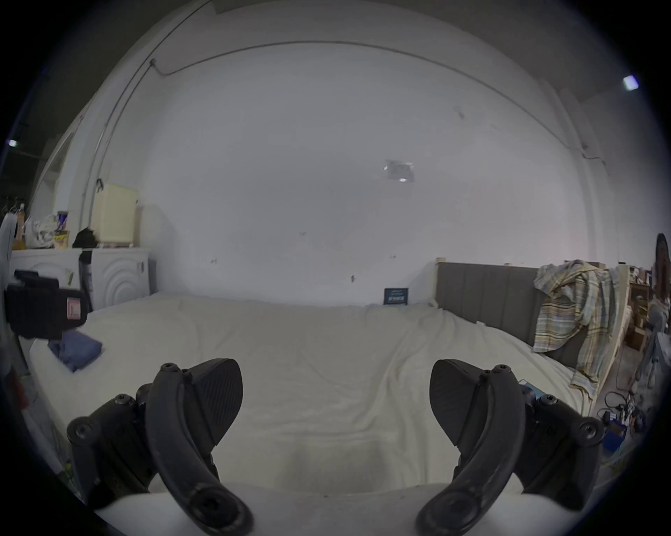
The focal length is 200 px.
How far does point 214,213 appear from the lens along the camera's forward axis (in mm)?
1237

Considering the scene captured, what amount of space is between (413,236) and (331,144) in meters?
0.890

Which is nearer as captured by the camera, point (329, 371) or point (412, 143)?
point (329, 371)

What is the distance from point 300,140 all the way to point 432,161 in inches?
40.76

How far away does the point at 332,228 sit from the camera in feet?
4.226

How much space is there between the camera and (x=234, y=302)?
3.620 feet

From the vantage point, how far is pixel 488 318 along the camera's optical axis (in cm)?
70.1

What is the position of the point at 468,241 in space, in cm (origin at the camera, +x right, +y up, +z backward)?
(106.0, 21.0, -134.4)

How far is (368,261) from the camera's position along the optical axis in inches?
51.53

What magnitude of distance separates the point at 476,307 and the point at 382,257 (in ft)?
2.254

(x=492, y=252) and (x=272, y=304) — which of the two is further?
(x=492, y=252)

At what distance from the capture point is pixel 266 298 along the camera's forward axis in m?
1.282

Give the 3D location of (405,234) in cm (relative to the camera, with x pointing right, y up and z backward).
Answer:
(49.3, 23.5, -131.5)

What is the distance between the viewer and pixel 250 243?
4.142ft

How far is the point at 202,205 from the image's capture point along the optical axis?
1.227 meters

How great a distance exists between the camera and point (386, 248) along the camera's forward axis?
131.2cm

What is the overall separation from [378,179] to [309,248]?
2.248ft

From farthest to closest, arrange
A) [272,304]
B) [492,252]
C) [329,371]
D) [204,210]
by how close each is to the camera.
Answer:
[492,252] → [204,210] → [272,304] → [329,371]

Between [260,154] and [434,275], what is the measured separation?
5.008 feet

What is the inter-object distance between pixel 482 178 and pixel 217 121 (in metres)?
2.354

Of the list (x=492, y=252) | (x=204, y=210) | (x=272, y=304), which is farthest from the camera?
(x=492, y=252)

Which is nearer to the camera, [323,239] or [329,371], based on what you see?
[329,371]

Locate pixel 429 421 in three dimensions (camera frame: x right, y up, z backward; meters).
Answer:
(0.187, -0.304, -0.286)
